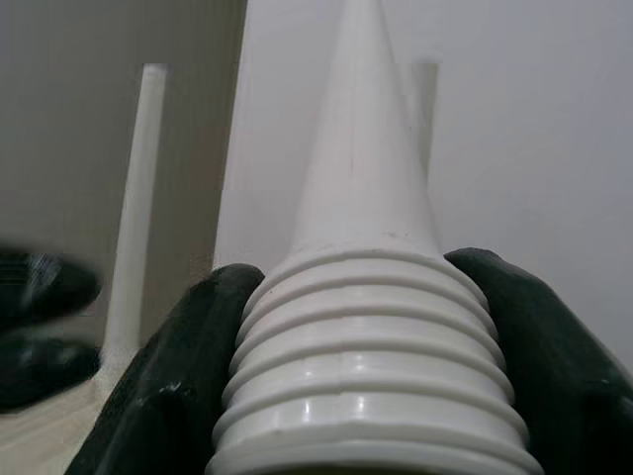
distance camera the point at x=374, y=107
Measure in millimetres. 91 mm.
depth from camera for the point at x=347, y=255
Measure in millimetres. 65 mm.
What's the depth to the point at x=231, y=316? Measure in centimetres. 7.1 cm.
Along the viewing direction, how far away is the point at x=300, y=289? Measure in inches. 2.5 in.
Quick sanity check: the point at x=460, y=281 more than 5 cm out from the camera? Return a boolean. True
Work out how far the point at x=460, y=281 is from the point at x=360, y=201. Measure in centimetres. 2.3 cm.
